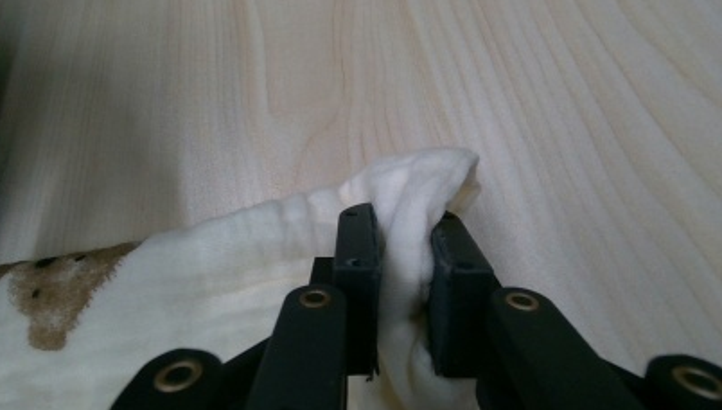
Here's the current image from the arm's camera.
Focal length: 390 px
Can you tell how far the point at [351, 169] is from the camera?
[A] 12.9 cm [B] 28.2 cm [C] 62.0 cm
A
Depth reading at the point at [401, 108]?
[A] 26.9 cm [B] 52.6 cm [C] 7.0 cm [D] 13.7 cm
D
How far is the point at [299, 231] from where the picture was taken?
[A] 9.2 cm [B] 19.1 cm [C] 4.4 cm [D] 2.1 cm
A
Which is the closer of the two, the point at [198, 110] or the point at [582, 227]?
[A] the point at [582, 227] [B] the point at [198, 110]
A
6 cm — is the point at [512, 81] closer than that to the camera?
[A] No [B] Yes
A
